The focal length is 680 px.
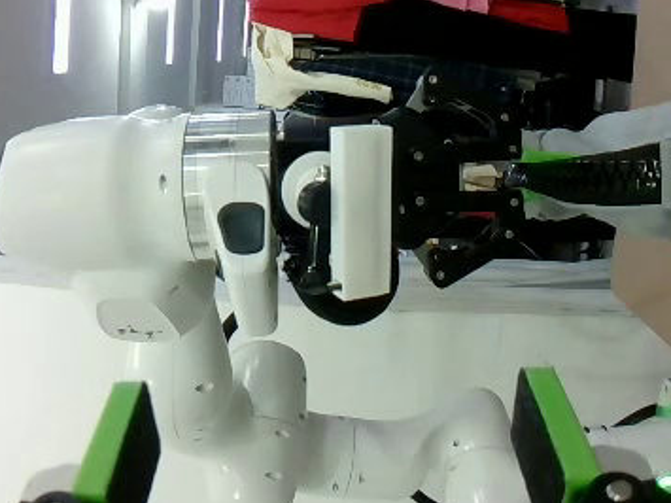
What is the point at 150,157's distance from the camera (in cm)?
36.1

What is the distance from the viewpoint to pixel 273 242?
1.101 feet

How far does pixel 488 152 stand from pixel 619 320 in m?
1.78

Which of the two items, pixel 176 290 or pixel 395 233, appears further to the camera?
pixel 176 290

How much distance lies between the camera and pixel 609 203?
0.31m

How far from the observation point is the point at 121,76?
3.80 m

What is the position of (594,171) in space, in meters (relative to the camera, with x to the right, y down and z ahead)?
(0.126, -0.037, 0.315)

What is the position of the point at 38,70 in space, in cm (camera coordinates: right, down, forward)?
(-128.4, -76.3, 269.3)

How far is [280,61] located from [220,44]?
171.41 inches

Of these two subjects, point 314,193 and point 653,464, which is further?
point 653,464

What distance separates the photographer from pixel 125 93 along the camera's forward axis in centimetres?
392.2

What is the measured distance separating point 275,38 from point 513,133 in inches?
64.27

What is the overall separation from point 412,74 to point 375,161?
162.2cm

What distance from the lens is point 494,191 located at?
386 millimetres

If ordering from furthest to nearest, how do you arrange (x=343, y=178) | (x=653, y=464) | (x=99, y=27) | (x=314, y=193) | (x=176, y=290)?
(x=99, y=27)
(x=653, y=464)
(x=176, y=290)
(x=314, y=193)
(x=343, y=178)

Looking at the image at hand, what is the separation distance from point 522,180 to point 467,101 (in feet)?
0.19

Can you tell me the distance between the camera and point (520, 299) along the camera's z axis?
6.694 feet

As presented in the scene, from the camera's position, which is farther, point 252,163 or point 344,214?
point 252,163

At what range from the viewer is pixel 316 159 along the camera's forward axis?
1.104 feet

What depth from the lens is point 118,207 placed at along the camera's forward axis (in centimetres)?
36.3

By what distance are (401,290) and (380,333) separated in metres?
0.18

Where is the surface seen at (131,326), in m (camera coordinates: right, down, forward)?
(-0.136, 0.051, 0.443)

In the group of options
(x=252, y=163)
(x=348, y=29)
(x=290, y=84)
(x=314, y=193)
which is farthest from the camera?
(x=290, y=84)
